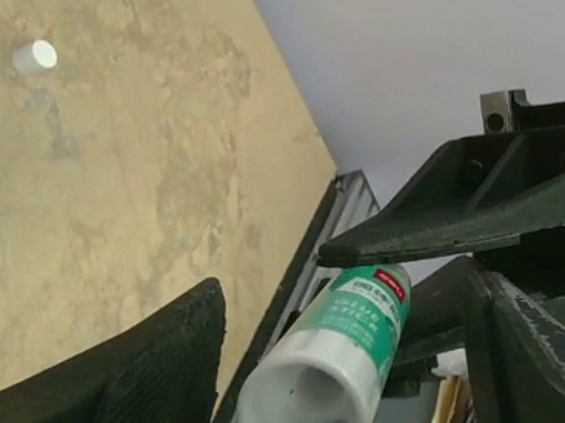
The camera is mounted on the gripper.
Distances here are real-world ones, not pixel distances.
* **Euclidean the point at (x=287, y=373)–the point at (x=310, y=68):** 742 mm
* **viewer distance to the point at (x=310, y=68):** 831 mm
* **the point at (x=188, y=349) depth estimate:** 113 mm
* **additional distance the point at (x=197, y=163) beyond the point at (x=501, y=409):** 518 mm
